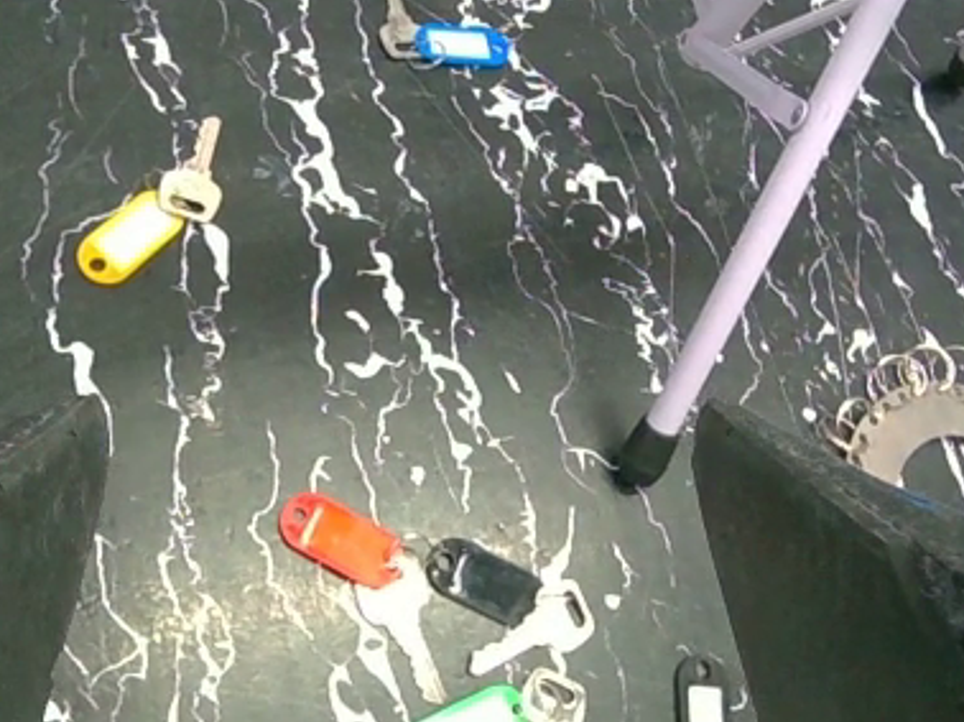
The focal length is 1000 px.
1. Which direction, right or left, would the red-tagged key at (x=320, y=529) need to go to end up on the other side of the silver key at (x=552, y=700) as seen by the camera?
right
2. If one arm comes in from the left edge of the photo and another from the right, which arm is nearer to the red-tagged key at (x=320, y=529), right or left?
left
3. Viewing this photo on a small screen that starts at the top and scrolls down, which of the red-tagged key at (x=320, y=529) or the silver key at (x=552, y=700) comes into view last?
the silver key
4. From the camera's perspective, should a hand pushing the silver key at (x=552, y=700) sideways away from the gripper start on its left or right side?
left
